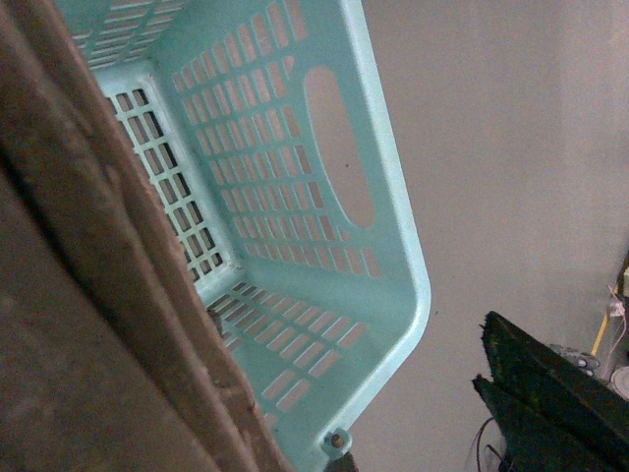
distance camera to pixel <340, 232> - 29.6 cm.
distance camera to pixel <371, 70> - 22.3 cm.
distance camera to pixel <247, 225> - 36.9 cm.
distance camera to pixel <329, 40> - 21.6 cm.
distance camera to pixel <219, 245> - 39.0 cm.
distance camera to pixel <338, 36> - 21.2 cm.
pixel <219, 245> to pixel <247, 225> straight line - 4.2 cm.
